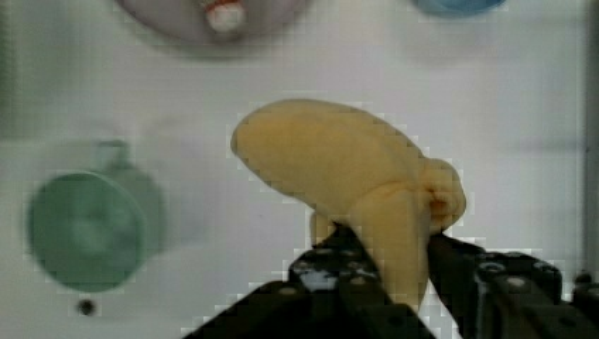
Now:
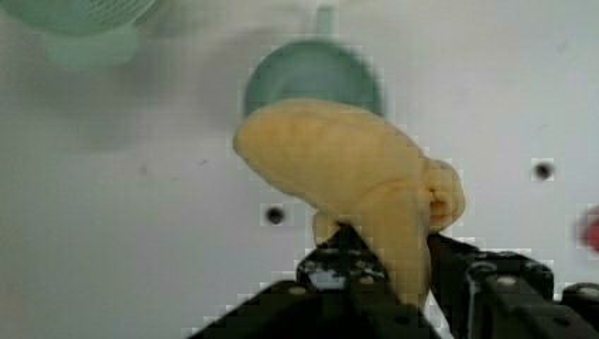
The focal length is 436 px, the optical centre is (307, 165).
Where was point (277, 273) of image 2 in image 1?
[472, 135]
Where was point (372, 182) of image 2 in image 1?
moved
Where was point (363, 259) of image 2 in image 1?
on the gripper
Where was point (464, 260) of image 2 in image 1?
on the gripper
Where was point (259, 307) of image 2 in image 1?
on the gripper
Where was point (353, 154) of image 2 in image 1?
moved
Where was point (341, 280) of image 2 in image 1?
on the gripper
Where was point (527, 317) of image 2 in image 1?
on the gripper
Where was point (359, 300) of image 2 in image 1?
on the gripper
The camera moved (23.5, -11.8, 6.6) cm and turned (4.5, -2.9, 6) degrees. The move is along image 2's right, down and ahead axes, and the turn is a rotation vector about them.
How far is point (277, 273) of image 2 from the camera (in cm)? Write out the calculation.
In image 1: (472, 135)
Lens distortion: small
Without the rotation = (472, 135) rotated by (-4.5, 2.9, -6) degrees = (495, 150)
Shift in x = 495 − 277 = 218 px
Pixels from centre = 495 − 307 = 188 px
Depth = (focal length × move right − pixels from centre × move ahead) / shift = (436 × 23.5 − 188 × 6.6) / 218 = (10246 − 1240.8) / 218 = 9005.2 / 218 = 41.3 cm
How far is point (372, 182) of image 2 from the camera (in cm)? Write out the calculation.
In image 1: it moved, so can't triangulate
Depth by eye ≈ 16.5 cm
